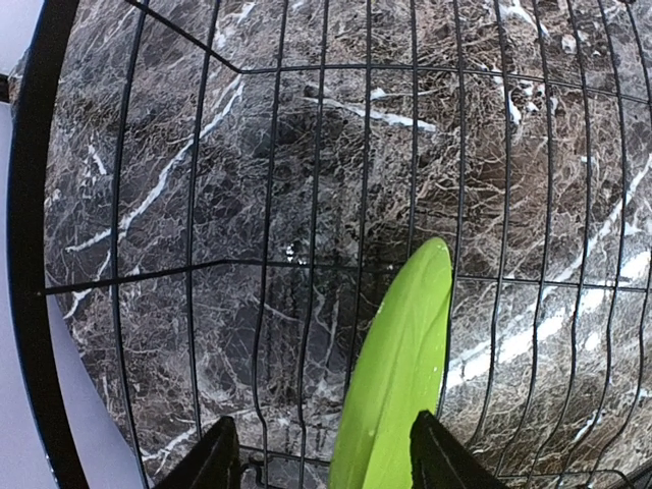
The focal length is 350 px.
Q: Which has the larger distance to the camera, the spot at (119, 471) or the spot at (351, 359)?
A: For the spot at (119, 471) versus the spot at (351, 359), the deeper object is the spot at (119, 471).
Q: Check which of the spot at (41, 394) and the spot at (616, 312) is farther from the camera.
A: When the spot at (41, 394) and the spot at (616, 312) are compared by camera distance, the farther is the spot at (616, 312).
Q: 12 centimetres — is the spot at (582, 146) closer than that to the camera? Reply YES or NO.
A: NO
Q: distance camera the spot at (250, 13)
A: From the lens, the spot at (250, 13) is about 21.7 centimetres away.
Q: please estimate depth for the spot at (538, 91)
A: The picture puts the spot at (538, 91) at a depth of 17.5 centimetres.
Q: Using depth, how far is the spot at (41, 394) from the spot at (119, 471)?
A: The distance of the spot at (41, 394) from the spot at (119, 471) is about 28.1 centimetres.
